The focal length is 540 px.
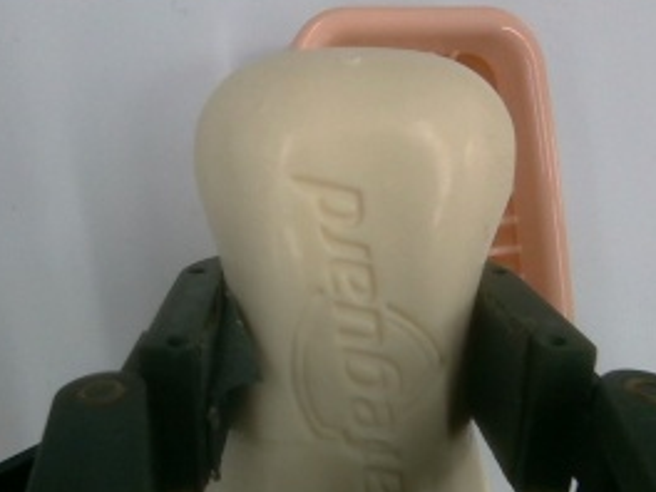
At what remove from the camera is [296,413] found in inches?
3.16

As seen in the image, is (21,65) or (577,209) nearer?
(21,65)

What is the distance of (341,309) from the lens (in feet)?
0.261

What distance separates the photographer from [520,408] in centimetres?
7.6

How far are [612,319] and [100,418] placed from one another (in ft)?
0.731

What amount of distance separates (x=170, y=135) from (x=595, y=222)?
0.169 metres

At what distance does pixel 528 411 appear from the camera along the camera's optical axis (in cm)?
7.4

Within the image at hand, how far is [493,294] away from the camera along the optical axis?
0.288 feet

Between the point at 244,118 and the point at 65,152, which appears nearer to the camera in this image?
the point at 244,118

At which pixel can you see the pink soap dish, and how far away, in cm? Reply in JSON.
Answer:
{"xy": [535, 123], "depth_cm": 18.5}

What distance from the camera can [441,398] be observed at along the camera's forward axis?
3.26 inches

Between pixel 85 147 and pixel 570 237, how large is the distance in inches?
7.16

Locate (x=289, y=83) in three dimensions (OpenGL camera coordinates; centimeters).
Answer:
(-0.6, 2.4, -8.1)

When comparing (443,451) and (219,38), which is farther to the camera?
(219,38)

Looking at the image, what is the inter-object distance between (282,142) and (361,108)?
13 mm

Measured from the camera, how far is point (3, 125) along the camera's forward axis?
15.1cm

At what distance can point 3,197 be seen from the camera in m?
0.151

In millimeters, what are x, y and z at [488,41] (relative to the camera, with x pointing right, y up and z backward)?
(52, 68, -183)
